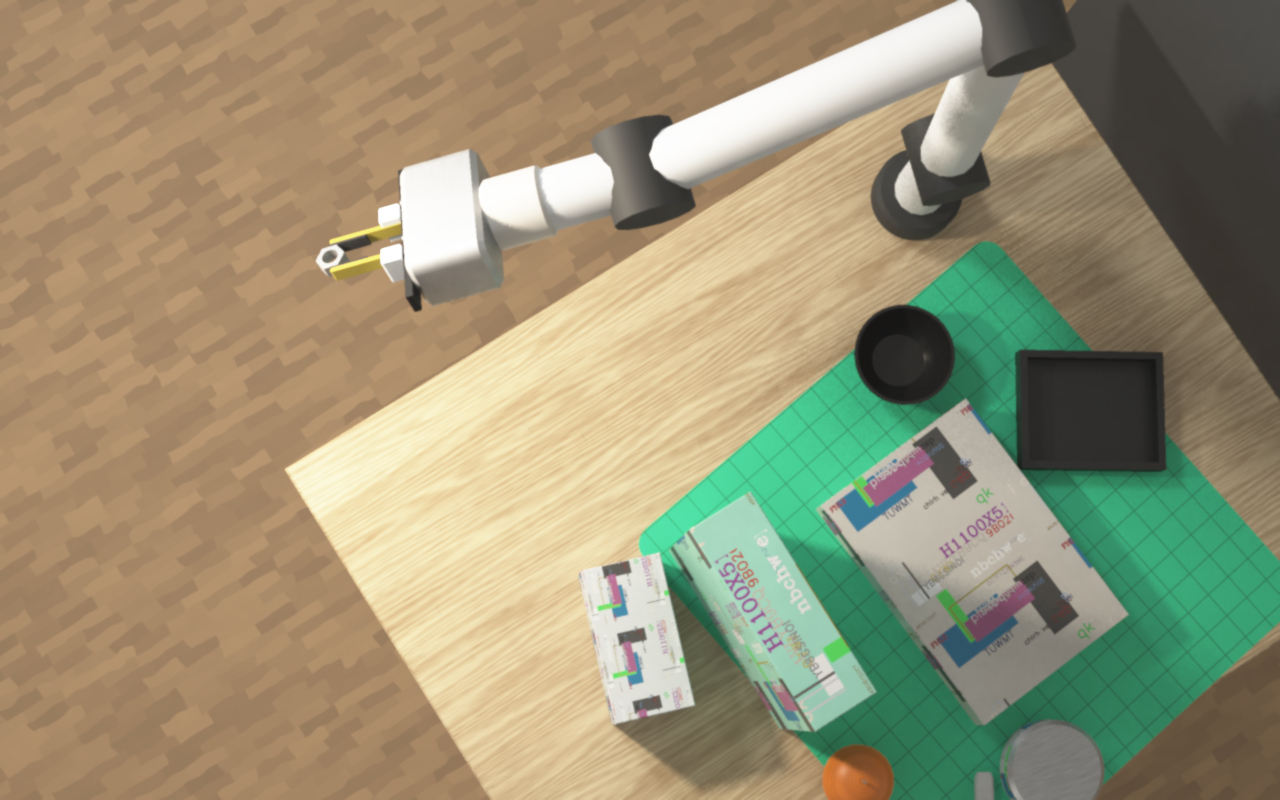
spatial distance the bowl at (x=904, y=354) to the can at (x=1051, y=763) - 0.38 meters.
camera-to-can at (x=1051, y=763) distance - 1.80 meters.
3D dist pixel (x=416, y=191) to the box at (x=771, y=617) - 0.43 meters.
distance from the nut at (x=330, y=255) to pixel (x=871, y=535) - 0.56 meters.
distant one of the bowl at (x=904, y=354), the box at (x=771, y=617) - The bowl.
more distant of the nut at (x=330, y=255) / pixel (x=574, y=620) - Pixel (x=574, y=620).
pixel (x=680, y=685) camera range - 1.75 meters.
